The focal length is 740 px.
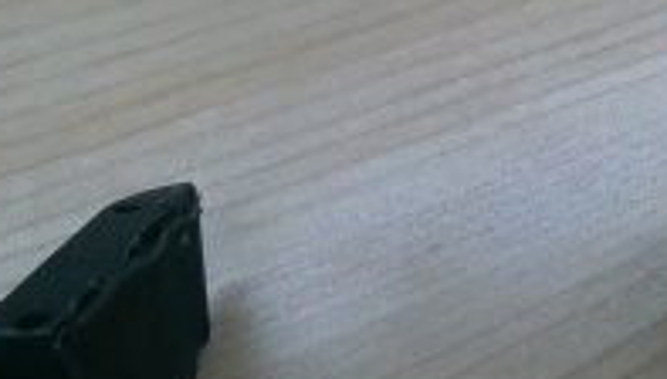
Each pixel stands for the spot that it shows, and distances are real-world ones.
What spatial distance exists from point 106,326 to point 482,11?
0.090 meters

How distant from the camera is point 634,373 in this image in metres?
0.098

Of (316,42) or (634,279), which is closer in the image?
(634,279)

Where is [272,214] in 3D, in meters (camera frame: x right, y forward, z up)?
(-0.009, 0.114, -0.004)

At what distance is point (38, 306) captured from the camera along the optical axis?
66mm

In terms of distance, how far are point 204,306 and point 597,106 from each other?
7.0cm

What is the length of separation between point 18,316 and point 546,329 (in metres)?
0.068

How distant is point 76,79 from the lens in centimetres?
13.0

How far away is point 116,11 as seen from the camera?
13.7 cm

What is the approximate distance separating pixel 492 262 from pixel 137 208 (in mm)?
51

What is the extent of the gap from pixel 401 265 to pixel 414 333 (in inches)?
0.41

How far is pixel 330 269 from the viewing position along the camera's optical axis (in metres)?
0.109

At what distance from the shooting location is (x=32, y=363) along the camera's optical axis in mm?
63

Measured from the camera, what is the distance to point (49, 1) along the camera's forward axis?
139 millimetres

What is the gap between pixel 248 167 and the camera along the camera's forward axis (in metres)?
0.119

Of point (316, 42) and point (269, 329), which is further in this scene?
point (316, 42)

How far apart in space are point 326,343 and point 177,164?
0.126 ft

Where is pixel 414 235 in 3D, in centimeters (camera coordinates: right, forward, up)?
(1.2, 11.1, -0.7)

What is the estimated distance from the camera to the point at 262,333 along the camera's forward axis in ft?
0.345

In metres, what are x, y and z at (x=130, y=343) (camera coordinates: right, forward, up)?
(-0.019, 0.073, -0.015)

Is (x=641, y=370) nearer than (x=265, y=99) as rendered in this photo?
Yes
